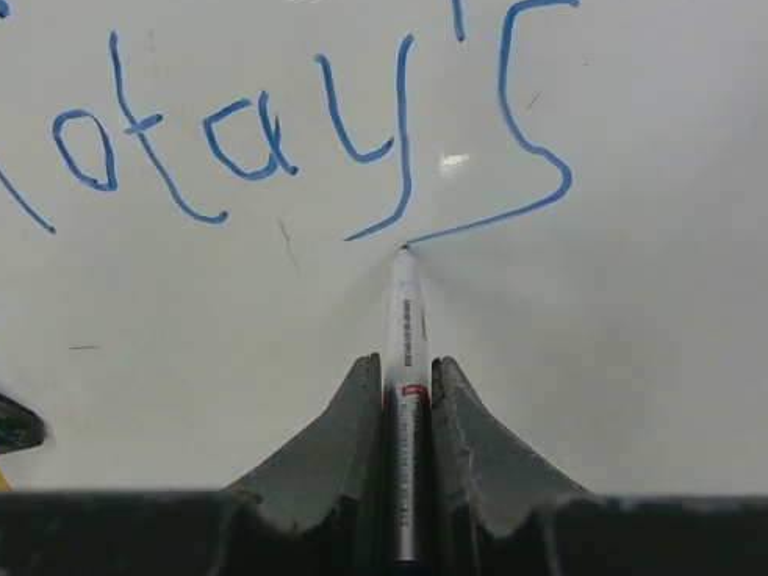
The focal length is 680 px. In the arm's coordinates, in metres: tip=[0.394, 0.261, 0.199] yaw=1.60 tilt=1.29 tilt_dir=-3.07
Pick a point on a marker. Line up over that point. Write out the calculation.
Marker: at (404, 315)
Going straight down, the gripper lands at: (408, 369)
Gap right in the image ~ -0.002 m
Gap up in the image ~ 0.018 m
Image right, in the arm's axes = (cos(yaw), sin(yaw)) = (cos(1.60), sin(1.60)) = (-0.029, 1.000)
Image up, in the arm's axes = (-sin(yaw), cos(yaw)) = (-1.000, -0.029)
Move = gap right * image right + gap up * image up = -0.002 * (-0.029, 1.000) + 0.018 * (-1.000, -0.029) = (-0.018, -0.003) m
Goal = tip + move = (0.394, 0.261) + (-0.018, -0.003) = (0.376, 0.258) m
Distance to move = sqrt((-0.018)**2 + (-0.003)**2) = 0.018 m
Already lined up (within 0.02 m)? 0.018 < 0.02, so yes
